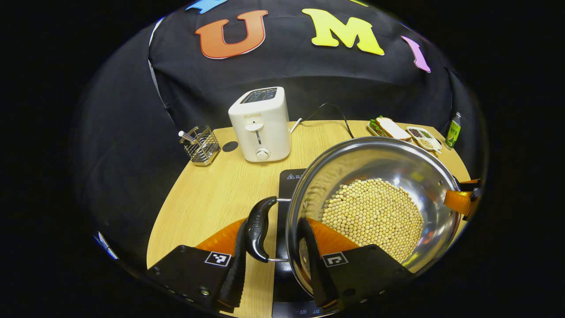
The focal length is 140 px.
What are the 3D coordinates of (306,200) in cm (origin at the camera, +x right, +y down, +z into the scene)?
(2.8, 5.1, 15.3)

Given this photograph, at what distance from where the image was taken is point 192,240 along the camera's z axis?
197 millimetres

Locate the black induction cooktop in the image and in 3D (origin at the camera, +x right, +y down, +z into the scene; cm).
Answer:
[289, 181], at (1.4, 4.0, 24.6)

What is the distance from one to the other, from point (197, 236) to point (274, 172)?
0.238 meters

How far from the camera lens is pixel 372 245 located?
6.6 cm

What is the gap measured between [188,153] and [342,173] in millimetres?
387

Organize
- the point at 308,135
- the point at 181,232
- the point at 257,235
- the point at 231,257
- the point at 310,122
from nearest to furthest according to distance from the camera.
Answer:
1. the point at 231,257
2. the point at 257,235
3. the point at 181,232
4. the point at 308,135
5. the point at 310,122

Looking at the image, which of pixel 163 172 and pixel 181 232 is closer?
pixel 181 232

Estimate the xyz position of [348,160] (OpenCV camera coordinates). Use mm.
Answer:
(101, 0, 194)

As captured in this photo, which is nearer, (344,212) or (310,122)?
(344,212)

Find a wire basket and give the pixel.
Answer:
[200, 144]

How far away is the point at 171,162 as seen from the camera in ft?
1.815

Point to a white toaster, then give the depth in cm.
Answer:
[261,124], 26.9 cm

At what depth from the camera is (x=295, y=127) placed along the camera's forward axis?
0.481 meters

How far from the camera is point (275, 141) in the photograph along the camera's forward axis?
1.025ft

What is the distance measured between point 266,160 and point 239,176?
0.267ft

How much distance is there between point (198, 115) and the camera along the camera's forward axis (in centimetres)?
54.7

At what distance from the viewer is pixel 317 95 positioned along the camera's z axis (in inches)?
19.89

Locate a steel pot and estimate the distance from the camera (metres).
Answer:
(383,163), 0.198 metres

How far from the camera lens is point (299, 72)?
43.7cm

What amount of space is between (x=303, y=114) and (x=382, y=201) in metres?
0.495
